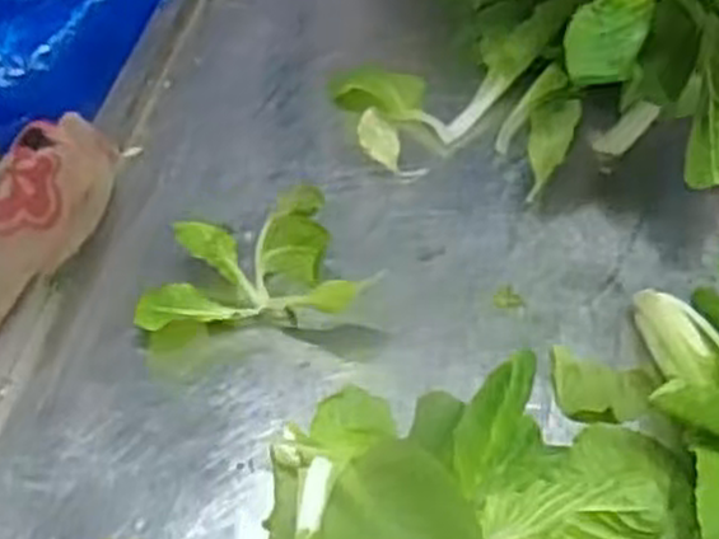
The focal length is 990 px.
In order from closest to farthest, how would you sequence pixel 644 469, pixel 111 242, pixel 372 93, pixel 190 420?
pixel 644 469 → pixel 190 420 → pixel 111 242 → pixel 372 93

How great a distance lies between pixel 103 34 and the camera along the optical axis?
2.279ft

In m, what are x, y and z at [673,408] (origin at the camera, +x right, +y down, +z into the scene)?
(0.143, 0.063, 0.451)

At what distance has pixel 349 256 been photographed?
589 mm

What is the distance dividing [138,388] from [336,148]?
8.17 inches

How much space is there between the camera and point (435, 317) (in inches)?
22.12

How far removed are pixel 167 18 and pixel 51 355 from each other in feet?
0.910

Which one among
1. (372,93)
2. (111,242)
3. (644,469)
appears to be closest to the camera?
(644,469)

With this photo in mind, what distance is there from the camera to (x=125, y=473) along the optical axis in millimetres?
502

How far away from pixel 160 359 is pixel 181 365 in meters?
0.012

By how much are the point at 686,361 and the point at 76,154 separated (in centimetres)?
34.8

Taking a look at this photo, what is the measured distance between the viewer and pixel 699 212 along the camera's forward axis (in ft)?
1.968

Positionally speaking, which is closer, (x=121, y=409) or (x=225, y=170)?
(x=121, y=409)

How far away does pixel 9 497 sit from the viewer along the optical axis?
49.2 cm

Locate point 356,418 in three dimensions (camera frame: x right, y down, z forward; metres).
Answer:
(-0.001, 0.075, 0.497)

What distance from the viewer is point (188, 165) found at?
631mm

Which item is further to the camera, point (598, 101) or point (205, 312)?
point (598, 101)

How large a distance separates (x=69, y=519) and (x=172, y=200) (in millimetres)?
209

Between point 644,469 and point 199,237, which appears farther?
point 199,237

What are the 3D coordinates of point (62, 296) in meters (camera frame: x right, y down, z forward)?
(-0.170, 0.016, 0.568)

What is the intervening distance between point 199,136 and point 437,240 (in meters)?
0.177

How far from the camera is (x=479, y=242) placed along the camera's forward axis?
1.938 feet

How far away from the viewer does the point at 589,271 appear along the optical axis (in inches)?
22.71
